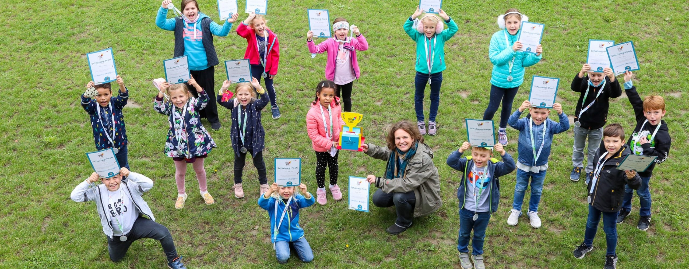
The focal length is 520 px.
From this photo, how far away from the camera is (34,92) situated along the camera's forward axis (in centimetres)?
952

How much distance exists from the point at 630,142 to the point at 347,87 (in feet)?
13.2

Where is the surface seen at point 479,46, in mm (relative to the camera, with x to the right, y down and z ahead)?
(2832, -1844, 10898)

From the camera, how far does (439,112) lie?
9008mm

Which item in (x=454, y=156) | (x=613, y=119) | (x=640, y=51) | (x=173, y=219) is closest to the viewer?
(x=454, y=156)

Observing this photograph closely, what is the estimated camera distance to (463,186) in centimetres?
570

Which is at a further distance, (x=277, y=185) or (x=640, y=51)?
(x=640, y=51)

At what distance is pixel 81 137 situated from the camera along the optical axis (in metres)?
8.38

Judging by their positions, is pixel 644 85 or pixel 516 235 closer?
pixel 516 235

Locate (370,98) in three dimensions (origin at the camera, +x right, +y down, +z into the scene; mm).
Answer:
(475, -656, 9406)

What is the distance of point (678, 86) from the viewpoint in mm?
9375

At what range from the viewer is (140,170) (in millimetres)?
7734

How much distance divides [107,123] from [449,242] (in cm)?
456

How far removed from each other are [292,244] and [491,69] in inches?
231

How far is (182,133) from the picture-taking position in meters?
6.55

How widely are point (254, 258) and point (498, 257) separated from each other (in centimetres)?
287

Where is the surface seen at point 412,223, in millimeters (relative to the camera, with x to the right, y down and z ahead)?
(861, 1129, 6609)

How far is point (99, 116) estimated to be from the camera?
6.57 meters

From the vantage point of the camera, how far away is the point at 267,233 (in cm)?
655

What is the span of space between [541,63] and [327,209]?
5.79m

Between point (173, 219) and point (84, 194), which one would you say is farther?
point (173, 219)

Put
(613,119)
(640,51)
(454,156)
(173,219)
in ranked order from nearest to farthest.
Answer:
(454,156), (173,219), (613,119), (640,51)

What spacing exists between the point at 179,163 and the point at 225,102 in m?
1.02
